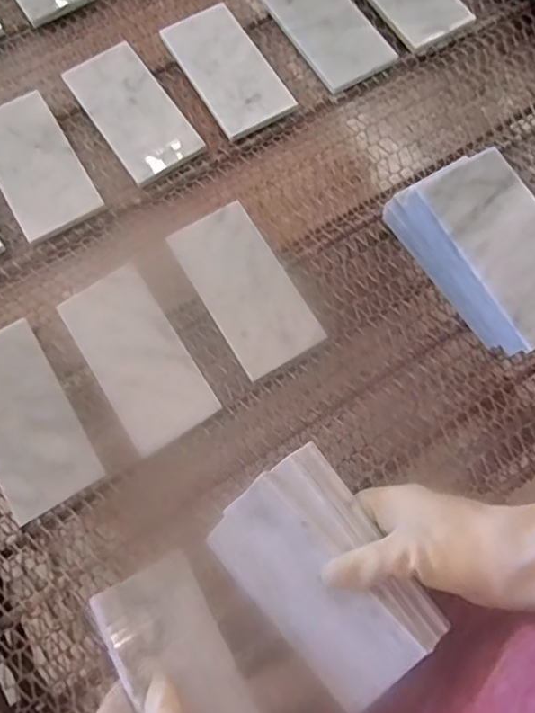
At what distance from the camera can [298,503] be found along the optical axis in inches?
16.86

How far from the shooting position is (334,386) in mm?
509

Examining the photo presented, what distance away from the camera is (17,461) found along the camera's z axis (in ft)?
1.566

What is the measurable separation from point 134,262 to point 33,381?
13.3cm

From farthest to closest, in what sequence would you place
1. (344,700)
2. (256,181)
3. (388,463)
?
(256,181) → (388,463) → (344,700)

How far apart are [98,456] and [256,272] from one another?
0.200 metres

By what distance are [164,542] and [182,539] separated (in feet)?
0.045

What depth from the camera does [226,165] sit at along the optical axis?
1.824 ft

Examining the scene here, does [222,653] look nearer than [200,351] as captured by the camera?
Yes

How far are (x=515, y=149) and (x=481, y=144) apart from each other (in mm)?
33

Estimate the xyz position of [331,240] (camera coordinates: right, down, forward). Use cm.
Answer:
(5.8, -10.7, 54.4)

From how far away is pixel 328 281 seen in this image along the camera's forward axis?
53.3 centimetres

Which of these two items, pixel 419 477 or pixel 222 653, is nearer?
pixel 222 653

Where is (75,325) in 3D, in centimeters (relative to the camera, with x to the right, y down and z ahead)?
(-16.2, -2.6, 50.2)

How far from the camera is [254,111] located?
1.845 ft

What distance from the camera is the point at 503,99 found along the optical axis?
1.949ft

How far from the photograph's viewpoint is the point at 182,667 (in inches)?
16.54

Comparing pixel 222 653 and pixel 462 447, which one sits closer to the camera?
pixel 222 653

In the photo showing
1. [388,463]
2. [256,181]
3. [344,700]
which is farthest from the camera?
[256,181]

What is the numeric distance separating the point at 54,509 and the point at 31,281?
0.196m

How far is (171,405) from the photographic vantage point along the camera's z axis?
49.4 cm

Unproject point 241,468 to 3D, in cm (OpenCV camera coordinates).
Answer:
(-2.1, 8.8, 48.8)

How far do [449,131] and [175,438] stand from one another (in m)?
0.391
